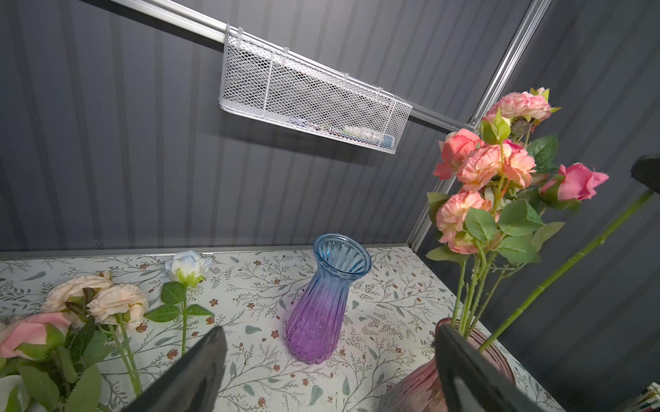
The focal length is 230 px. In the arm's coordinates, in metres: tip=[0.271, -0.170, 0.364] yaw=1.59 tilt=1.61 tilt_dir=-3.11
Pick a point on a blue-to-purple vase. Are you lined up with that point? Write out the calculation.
Blue-to-purple vase: pixel (342, 256)
Going straight down, the gripper lands: below the image
Error right in the image ≈ 0.074 m
Error up in the image ≈ 0.287 m
Image right, in the arm's axes = (cos(yaw), sin(yaw)) = (cos(1.59), sin(1.59)) = (-0.019, 1.000)
Image up, in the arm's axes = (-sin(yaw), cos(yaw)) = (-1.000, -0.019)
Move = error right × image right + error up × image up = 0.074 × (-0.019, 1.000) + 0.287 × (-1.000, -0.019) = (-0.288, 0.069) m
New position = tip + move = (0.271, -0.170) + (-0.288, 0.069) = (-0.017, -0.101) m
Distance to move = √((-0.288)² + 0.069²) = 0.296 m
Lined up (within 0.02 m)? 0.296 ≥ 0.02, so no
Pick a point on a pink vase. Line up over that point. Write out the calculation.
Pink vase: pixel (416, 395)
Going straight down, the gripper lands: below the image
Error right in the image ≈ 0.199 m
Error up in the image ≈ 0.129 m
Image right, in the arm's axes = (cos(yaw), sin(yaw)) = (cos(1.59), sin(1.59)) = (-0.019, 1.000)
Image up, in the arm's axes = (-sin(yaw), cos(yaw)) = (-1.000, -0.019)
Move = error right × image right + error up × image up = 0.199 × (-0.019, 1.000) + 0.129 × (-1.000, -0.019) = (-0.133, 0.197) m
New position = tip + move = (0.271, -0.170) + (-0.133, 0.197) = (0.138, 0.027) m
Distance to move = √((-0.133)² + 0.197²) = 0.238 m
Lined up to begin with (within 0.02 m)? 0.238 ≥ 0.02, so no
